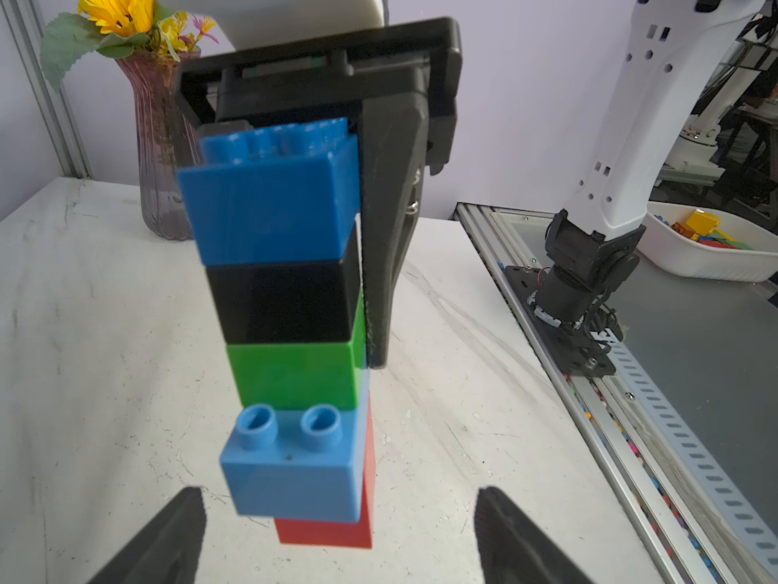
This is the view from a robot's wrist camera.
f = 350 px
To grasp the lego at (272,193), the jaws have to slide left.
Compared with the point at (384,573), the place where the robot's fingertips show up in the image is higher.
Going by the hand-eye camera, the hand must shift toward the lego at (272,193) up.
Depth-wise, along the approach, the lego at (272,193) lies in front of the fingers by 11 millimeters.
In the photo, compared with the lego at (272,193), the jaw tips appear lower.
